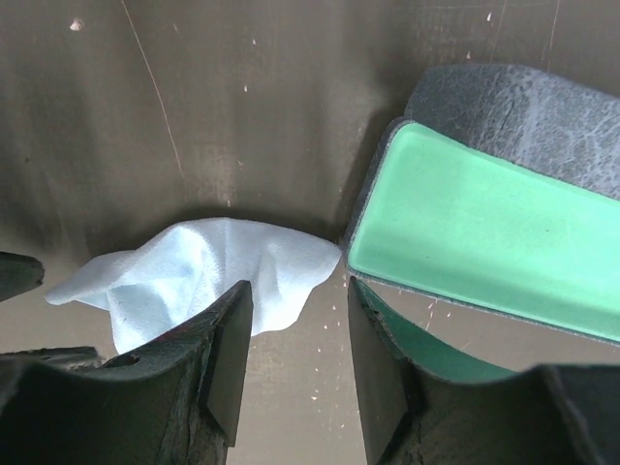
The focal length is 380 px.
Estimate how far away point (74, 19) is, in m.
0.134
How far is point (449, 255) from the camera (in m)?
0.173
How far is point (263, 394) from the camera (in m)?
0.217
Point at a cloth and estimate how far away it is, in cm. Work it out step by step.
Pixel: (151, 288)
Endpoints: (48, 302), (337, 262)
Apparent size = √((337 - 48)² + (302 - 262)²) = 292 px
Actual size ≈ 12.5 cm
Depth = focal length × actual size / apparent size = 380 × 12.5 / 292 = 16.3 cm
